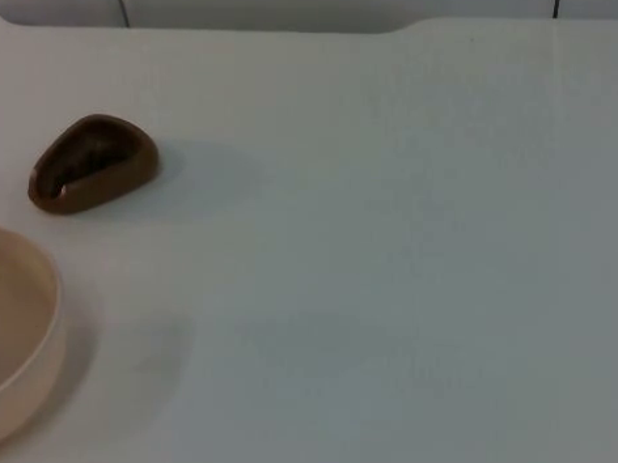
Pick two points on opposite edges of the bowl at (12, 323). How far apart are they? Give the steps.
Real span ≈ 11.8 cm
Edges: (13, 233), (13, 432)
Span in pixels = 432 - 233 = 199 px
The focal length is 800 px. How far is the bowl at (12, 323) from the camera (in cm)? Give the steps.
Depth = focal length × real span / span in pixels = 800 × 11.8 / 199 = 47.4 cm
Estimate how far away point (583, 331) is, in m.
0.485
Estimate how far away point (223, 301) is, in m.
0.511
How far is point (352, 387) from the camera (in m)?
0.464
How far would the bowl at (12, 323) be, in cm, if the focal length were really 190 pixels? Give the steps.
Depth = focal length × real span / span in pixels = 190 × 11.8 / 199 = 11.3 cm
